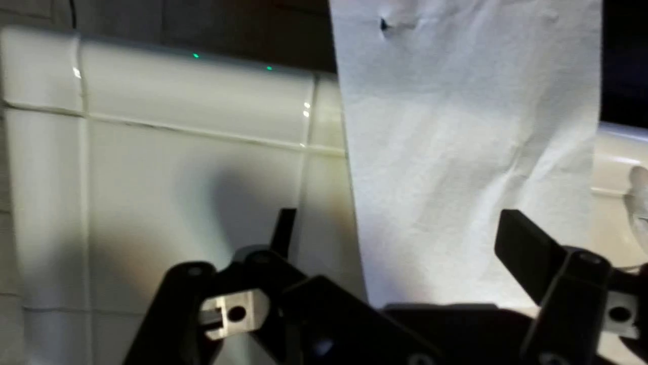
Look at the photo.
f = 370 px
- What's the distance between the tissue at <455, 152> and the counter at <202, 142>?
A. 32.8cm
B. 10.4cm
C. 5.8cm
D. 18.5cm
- D. 18.5cm
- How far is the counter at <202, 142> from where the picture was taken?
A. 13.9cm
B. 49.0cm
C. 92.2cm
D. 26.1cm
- D. 26.1cm
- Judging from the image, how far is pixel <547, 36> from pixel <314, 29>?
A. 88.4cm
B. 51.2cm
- A. 88.4cm
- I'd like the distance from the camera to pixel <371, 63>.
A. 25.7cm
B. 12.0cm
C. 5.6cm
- A. 25.7cm
